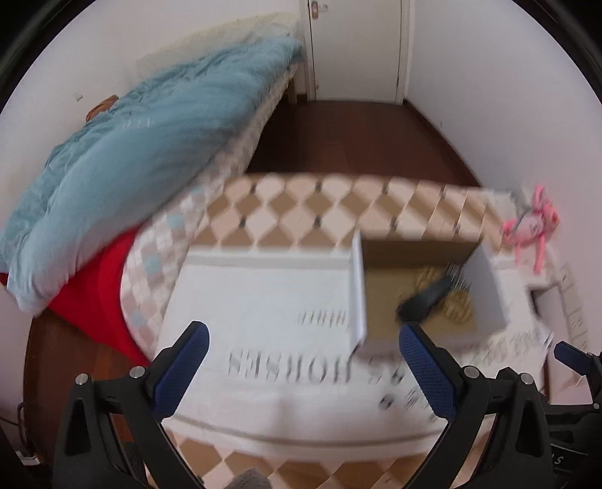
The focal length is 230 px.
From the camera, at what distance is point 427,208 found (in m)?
0.36

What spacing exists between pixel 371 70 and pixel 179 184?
2.09 metres

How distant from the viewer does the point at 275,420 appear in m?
0.20

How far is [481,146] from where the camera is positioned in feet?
2.81

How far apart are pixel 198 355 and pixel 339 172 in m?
1.17

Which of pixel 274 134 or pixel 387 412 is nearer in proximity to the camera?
pixel 387 412

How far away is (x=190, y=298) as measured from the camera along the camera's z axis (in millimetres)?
292

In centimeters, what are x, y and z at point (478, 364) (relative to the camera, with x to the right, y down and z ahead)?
(22.5, 14.0, 20.8)

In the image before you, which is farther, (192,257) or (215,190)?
(215,190)

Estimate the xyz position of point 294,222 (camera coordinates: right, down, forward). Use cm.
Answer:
(-1.2, -5.1, 35.6)

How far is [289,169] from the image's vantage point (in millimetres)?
1172

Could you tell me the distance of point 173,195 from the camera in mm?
374

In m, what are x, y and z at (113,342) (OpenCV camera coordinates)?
(-0.397, 0.183, 0.335)

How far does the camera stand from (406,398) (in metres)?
0.20

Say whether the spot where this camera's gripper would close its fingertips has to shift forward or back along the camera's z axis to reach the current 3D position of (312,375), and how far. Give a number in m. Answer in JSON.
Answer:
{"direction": "forward", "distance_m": 0.100}

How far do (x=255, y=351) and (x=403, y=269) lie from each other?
21.8 centimetres

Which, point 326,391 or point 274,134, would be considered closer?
point 326,391

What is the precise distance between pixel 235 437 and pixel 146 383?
20.6 cm

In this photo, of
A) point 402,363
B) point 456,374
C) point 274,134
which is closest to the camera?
point 456,374

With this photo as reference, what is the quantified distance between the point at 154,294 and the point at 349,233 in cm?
30.7

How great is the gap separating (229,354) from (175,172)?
1.033 ft

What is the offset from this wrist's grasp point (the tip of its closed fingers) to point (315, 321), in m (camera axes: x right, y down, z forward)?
(0.016, 0.043, 0.137)

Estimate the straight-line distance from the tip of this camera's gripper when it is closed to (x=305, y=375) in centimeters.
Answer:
14.0

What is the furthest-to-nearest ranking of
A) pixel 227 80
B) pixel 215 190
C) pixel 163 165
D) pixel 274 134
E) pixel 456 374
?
pixel 274 134 > pixel 227 80 > pixel 215 190 > pixel 163 165 > pixel 456 374

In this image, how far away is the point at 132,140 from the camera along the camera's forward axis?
281 mm

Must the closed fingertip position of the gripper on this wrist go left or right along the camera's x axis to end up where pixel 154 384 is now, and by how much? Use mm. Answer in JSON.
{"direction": "left", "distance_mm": 50}

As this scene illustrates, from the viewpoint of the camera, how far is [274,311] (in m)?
0.28
